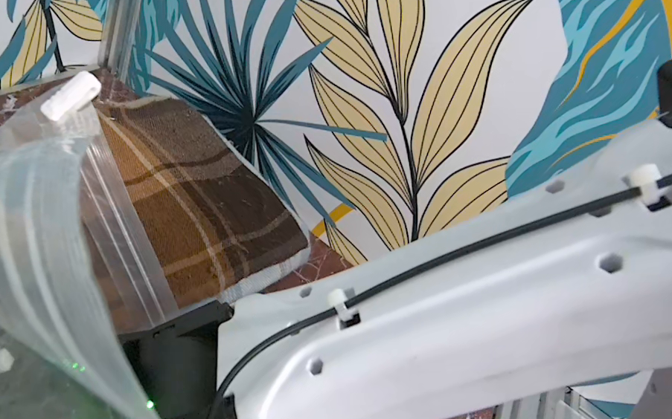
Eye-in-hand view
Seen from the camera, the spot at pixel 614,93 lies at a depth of 58.9 centimetres.
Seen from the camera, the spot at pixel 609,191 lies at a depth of 19.5 centimetres.
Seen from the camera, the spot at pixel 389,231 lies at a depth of 74.2 centimetres.
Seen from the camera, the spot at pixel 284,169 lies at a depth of 76.6 centimetres.
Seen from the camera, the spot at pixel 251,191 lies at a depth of 59.9 centimetres.
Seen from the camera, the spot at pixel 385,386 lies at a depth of 18.9 centimetres.
